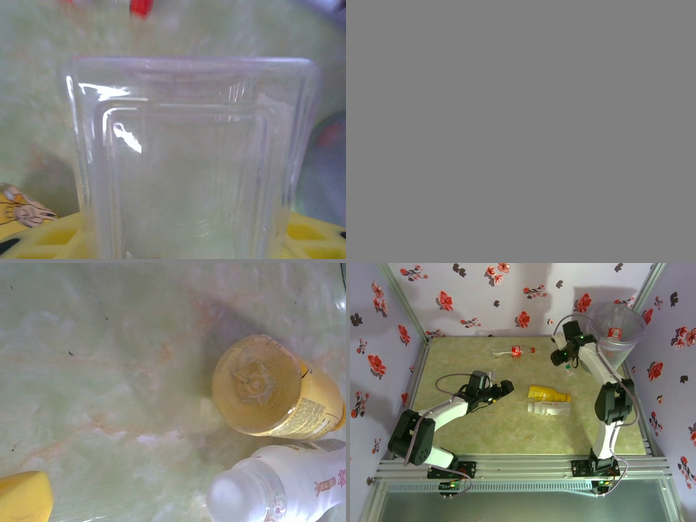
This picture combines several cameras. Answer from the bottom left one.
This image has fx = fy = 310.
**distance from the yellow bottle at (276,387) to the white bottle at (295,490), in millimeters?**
82 mm

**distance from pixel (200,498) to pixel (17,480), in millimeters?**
174 mm

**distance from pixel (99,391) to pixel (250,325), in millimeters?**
160 mm

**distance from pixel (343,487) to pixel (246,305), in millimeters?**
185 mm

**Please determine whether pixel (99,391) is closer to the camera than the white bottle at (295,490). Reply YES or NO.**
YES

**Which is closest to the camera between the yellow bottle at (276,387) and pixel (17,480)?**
Pixel (17,480)

